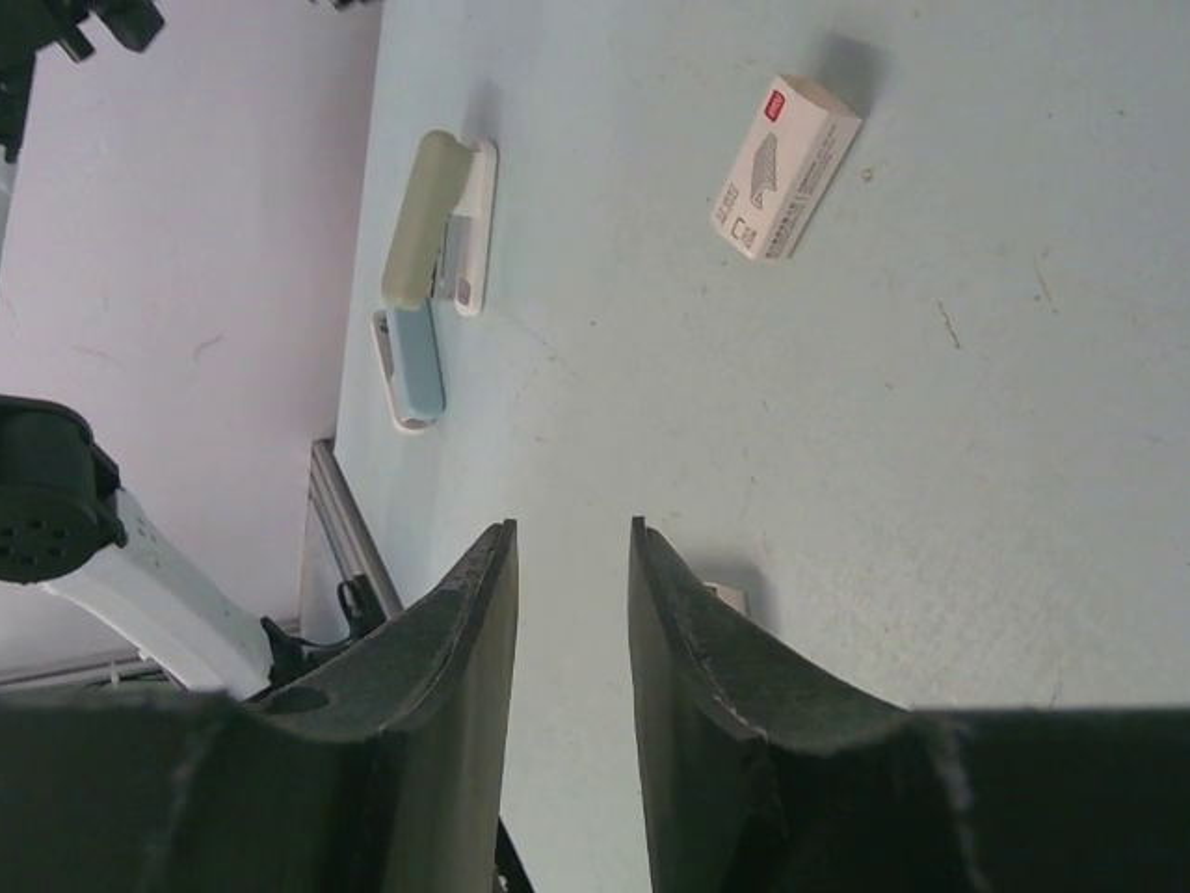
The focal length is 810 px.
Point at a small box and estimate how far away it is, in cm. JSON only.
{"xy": [806, 121], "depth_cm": 25.0}
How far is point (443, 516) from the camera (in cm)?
58.8
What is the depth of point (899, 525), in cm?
25.3
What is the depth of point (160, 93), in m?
0.662
